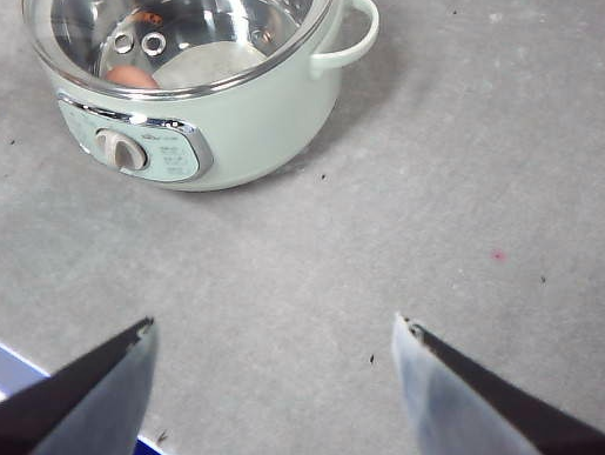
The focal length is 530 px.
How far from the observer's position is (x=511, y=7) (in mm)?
550

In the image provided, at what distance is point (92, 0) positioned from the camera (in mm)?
437

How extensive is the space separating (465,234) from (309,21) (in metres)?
0.21

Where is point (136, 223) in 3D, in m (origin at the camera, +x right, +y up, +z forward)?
(-0.144, 0.003, 0.456)

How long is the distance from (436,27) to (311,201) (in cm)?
23.6

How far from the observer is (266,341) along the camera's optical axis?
405 millimetres

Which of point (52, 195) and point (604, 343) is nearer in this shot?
point (604, 343)

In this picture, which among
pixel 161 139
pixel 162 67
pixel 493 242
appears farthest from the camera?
pixel 162 67

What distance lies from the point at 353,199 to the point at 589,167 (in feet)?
0.66

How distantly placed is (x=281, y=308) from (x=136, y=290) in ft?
0.39

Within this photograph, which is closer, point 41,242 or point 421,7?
point 41,242

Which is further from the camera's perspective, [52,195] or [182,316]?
[52,195]

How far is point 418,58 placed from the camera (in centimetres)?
52.6

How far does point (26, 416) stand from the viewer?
0.08 metres

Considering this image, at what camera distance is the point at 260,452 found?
1.212 feet

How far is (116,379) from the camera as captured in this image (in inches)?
3.91

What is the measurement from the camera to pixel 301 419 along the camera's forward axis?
379mm

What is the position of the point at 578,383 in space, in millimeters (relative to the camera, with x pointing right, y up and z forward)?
(194, -110, 382)

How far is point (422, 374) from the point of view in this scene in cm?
11.5

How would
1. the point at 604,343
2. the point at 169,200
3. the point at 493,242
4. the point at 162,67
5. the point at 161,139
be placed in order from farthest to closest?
the point at 162,67, the point at 169,200, the point at 493,242, the point at 604,343, the point at 161,139

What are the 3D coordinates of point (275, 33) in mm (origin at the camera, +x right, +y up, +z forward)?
(-25, 177, 485)

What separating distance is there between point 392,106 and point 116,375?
17.44 inches

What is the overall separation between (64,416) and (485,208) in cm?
41.5
